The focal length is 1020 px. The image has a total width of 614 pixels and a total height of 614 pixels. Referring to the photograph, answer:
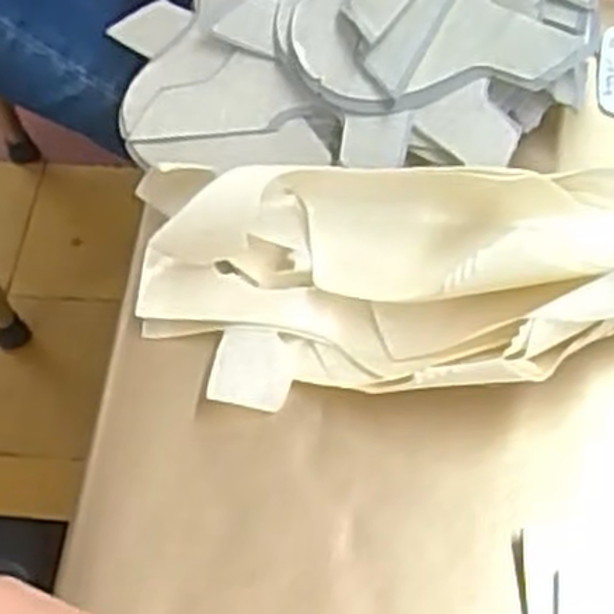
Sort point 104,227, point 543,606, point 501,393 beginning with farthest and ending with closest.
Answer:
1. point 104,227
2. point 501,393
3. point 543,606

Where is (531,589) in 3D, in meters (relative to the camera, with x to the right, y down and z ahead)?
(0.073, 0.092, 0.329)

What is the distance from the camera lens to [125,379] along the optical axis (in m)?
0.38

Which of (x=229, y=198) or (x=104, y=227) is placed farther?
(x=104, y=227)

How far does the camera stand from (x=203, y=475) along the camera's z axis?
0.36 m

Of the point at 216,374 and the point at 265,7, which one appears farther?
the point at 265,7

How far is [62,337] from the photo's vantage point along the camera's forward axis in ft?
3.82

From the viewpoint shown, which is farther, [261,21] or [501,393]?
[261,21]

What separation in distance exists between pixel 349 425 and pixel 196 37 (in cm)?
18.5

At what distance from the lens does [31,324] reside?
3.831 feet

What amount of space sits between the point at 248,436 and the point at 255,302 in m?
0.05

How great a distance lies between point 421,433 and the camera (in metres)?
0.36

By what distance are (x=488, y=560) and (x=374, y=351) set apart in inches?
3.34

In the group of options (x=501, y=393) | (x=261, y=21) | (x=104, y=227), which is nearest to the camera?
(x=501, y=393)

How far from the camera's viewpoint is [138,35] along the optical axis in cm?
45.5

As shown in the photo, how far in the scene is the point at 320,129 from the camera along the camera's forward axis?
415 millimetres

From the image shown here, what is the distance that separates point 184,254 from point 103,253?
2.857 feet

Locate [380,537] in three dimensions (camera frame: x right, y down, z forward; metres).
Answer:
(0.025, 0.078, 0.345)

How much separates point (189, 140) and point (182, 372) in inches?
3.93

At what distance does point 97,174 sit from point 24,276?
0.16 m

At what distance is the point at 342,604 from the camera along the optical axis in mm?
335

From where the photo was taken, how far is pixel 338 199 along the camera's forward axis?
0.37 m

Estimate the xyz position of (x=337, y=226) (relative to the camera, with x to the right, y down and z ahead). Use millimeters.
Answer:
(11, -30, 378)
